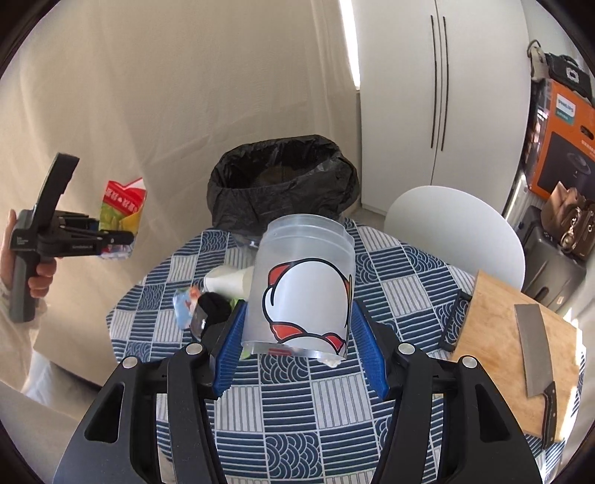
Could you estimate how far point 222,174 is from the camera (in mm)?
405

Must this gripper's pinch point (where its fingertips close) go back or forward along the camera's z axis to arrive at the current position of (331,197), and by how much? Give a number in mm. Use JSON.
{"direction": "forward", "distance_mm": 191}

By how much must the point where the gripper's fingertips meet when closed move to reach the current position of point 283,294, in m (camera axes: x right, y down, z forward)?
(-0.007, -0.017, -0.033)

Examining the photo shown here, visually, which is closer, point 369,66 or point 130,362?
point 130,362

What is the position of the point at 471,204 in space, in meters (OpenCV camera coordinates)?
(0.408, -0.100, 0.412)

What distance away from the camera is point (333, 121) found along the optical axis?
3.482 feet

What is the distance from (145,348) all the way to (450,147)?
1.480 m

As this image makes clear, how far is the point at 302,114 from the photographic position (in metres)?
0.887

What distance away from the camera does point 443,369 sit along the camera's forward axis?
0.208 ft

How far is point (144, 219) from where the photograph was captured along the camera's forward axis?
58.4cm

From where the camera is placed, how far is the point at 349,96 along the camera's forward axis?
1.075m

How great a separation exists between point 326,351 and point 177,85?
0.740 metres

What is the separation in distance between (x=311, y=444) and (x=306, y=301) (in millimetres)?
263

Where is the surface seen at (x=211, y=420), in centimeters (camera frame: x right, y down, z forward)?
(-12.6, 25.5, 24.8)

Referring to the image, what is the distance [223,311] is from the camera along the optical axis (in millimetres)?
314

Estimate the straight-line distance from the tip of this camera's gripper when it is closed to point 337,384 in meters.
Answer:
0.218

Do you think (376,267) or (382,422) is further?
(376,267)

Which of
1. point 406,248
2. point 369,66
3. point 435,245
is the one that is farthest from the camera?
point 369,66

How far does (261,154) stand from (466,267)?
54.8cm

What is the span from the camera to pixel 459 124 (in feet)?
2.739

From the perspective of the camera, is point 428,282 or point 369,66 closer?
point 428,282

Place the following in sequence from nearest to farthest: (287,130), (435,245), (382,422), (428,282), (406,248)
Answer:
(382,422) → (428,282) → (406,248) → (435,245) → (287,130)

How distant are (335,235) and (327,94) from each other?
1.118 m

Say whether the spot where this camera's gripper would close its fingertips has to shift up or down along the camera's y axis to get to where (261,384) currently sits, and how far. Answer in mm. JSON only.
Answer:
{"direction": "down", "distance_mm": 161}

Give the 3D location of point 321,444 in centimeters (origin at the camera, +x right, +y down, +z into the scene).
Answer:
(3.2, 25.5, 21.4)

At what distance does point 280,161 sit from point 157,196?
1.321ft

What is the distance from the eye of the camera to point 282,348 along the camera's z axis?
0.088 m
